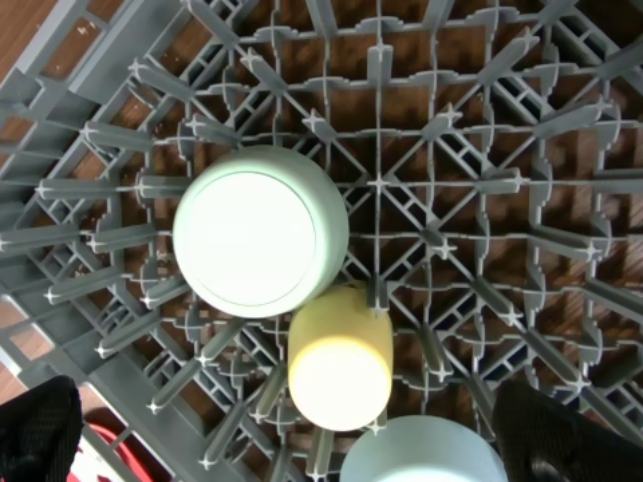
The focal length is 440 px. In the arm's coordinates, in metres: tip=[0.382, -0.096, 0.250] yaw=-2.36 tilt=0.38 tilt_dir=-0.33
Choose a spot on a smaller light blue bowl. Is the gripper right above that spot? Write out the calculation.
Smaller light blue bowl: at (426, 449)
Where the gripper would land: (339, 267)
Offset right in the image ≈ 0.059 m
Offset up in the image ≈ -0.116 m
Image right, in the arm's axes = (cos(yaw), sin(yaw)) = (cos(-2.36), sin(-2.36)) = (-0.710, -0.704)
Image up, in the arm's axes = (-sin(yaw), cos(yaw)) = (0.704, -0.710)
Move = offset right × image right + offset up × image up = 0.059 × (-0.710, -0.704) + (-0.116) × (0.704, -0.710) = (-0.124, 0.041) m
New position = tip + move = (0.382, -0.096) + (-0.124, 0.041) = (0.258, -0.055) m
Distance to move = √((-0.124)² + 0.041²) = 0.131 m
Lined up (within 0.02 m)? 0.131 ≥ 0.02, so no
